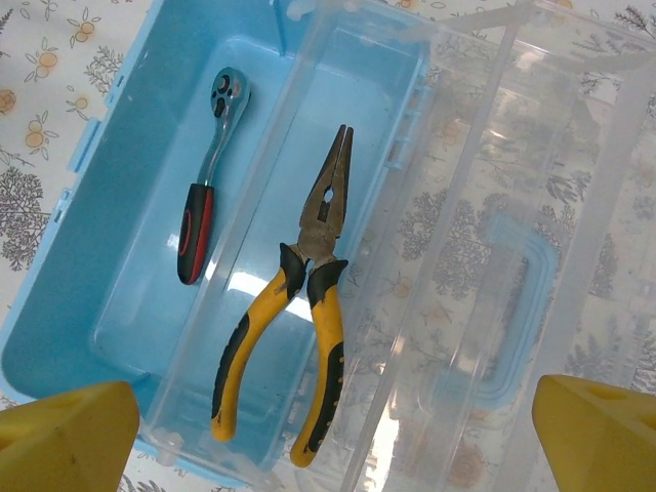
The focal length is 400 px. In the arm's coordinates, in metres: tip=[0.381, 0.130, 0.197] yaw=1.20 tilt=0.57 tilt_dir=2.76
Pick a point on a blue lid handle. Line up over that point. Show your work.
Blue lid handle: at (529, 316)
Spot straight below the gripper: (331, 350)
Offset right in the image ≈ 0.138 m
Offset up in the image ≈ 0.011 m
Image right, in the arm's axes = (cos(yaw), sin(yaw)) = (cos(1.20), sin(1.20)) = (0.362, 0.932)
Image up, in the arm's axes = (-sin(yaw), cos(yaw)) = (-0.932, 0.362)
Move = offset right · image right + offset up · image up = 0.138 · (0.362, 0.932) + 0.011 · (-0.932, 0.362) = (0.040, 0.133) m
Target = tip + move = (0.381, 0.130) + (0.040, 0.133) = (0.421, 0.263) m
Length of the move = √(0.040² + 0.133²) = 0.139 m
Lined up to begin with (within 0.02 m)? 0.139 ≥ 0.02, so no
